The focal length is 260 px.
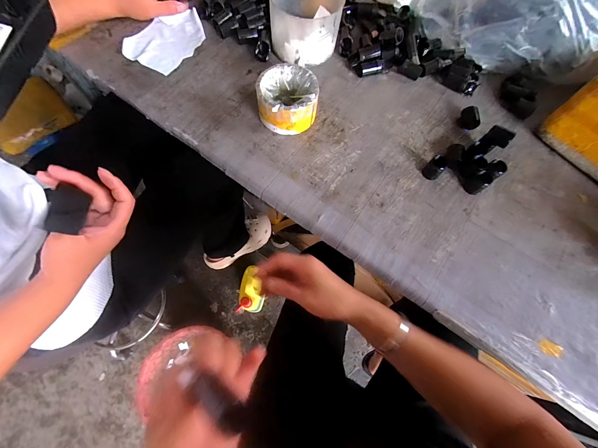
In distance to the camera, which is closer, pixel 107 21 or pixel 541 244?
pixel 541 244

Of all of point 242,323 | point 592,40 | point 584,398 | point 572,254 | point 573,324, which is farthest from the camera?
point 242,323

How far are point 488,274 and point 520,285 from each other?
0.121 feet

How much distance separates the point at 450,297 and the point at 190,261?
1.03 m

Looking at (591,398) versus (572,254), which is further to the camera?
(572,254)

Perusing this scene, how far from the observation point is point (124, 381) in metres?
0.95

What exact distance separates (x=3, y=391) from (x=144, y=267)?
36.93 inches

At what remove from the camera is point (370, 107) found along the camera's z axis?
0.42 m

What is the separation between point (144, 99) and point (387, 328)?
47.1 cm

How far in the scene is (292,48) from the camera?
417 millimetres

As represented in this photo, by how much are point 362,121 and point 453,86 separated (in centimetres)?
17.3

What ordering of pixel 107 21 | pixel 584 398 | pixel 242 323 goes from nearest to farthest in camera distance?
pixel 584 398, pixel 107 21, pixel 242 323

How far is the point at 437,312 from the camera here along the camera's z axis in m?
0.31

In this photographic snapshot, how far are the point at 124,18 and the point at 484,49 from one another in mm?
610

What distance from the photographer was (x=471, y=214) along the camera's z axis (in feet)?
1.18

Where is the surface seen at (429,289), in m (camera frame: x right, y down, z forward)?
(0.157, 0.078, 0.318)

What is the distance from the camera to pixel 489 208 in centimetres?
36.3

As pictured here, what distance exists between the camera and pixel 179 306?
1.03m

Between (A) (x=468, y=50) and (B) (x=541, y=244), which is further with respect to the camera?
(A) (x=468, y=50)

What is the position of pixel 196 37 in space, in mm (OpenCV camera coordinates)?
(-176, -322, 454)

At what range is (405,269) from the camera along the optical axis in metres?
0.33

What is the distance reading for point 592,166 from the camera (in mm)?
374

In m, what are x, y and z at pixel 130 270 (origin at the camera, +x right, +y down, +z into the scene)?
(-0.335, 0.094, 0.525)
